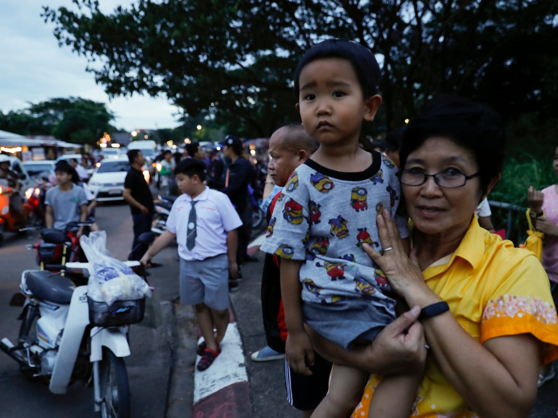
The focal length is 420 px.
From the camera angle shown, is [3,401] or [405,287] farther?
[3,401]

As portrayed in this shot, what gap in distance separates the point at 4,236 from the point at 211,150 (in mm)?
7420

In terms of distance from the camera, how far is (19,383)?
12.6 ft

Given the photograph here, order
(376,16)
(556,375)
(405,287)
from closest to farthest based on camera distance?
(405,287)
(556,375)
(376,16)

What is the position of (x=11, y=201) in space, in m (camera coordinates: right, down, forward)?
(-5.78, -0.17, 9.35)

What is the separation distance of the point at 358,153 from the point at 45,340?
3.17 m

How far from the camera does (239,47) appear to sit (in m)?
10.6

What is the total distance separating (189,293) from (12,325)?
2.54 m

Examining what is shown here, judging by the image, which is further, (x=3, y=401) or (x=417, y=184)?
(x=3, y=401)

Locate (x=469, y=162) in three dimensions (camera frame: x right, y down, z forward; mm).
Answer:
(599, -146, 1312)

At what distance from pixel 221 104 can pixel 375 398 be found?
17.7m

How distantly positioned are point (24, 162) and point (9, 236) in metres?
7.09

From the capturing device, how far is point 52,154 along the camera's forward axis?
39.1 m

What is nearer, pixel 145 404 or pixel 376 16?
pixel 145 404

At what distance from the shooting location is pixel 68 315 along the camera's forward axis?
327cm

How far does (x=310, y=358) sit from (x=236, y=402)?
1.99 m

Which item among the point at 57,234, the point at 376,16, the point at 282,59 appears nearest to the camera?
the point at 57,234

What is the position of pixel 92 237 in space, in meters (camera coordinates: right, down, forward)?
(-1.45, 0.22, 3.33)

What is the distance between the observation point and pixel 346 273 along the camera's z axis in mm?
1373

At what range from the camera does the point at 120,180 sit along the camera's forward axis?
15398 millimetres

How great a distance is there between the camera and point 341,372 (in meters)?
1.51

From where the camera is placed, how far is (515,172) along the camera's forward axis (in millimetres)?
5228

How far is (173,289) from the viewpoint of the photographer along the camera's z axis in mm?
6181
